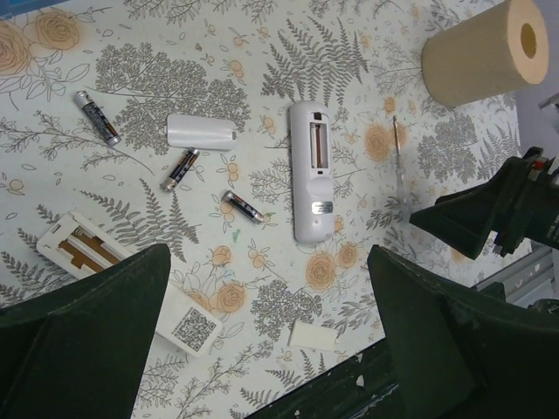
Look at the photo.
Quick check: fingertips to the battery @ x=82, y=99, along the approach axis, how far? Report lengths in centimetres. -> About 13.8 cm, forward only.
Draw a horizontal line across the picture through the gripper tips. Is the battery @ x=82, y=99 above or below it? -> The battery @ x=82, y=99 appears above the gripper tips in the picture.
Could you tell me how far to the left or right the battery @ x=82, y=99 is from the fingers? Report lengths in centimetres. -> Roughly 13.8 cm left for the battery @ x=82, y=99.
